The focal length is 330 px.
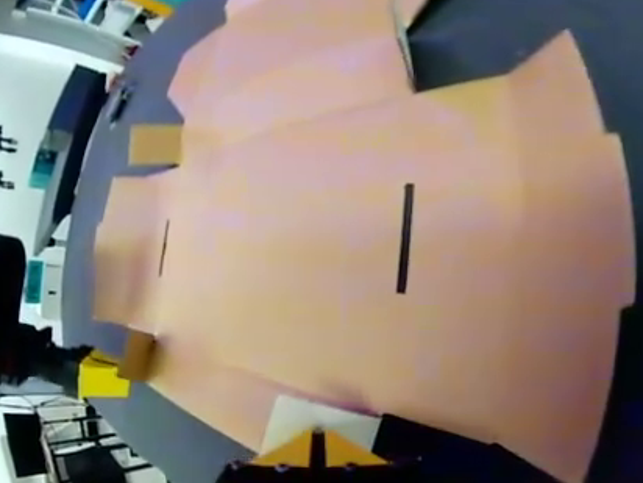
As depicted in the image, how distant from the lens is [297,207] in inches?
6.31

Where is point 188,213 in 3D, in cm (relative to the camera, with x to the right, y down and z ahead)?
(-9.5, -2.3, 22.3)

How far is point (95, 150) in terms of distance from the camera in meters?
0.526

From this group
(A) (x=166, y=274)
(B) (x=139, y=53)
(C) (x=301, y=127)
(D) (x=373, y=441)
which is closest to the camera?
(D) (x=373, y=441)

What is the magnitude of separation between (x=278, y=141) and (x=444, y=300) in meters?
0.125

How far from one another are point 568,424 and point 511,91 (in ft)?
0.412

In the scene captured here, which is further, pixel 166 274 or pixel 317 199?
pixel 166 274

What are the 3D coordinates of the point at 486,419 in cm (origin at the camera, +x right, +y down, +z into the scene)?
(5.8, 5.8, 8.9)

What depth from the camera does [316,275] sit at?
14.4cm

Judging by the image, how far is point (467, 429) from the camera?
0.300 feet

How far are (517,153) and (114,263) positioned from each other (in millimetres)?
293

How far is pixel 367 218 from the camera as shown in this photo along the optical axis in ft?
0.445

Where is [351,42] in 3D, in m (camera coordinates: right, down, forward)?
(0.018, -0.116, 0.164)

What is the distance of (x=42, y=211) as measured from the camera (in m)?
1.310

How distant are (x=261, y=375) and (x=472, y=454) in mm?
105

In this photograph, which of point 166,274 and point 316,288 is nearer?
point 316,288

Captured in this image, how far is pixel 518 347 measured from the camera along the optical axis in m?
0.090

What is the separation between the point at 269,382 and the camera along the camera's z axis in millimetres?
147

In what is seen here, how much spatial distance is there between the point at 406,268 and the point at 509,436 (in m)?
0.073

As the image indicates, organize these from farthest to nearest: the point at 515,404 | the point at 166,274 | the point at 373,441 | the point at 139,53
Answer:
1. the point at 139,53
2. the point at 166,274
3. the point at 373,441
4. the point at 515,404

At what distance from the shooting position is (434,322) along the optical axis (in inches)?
4.31

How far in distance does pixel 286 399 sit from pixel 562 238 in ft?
0.409
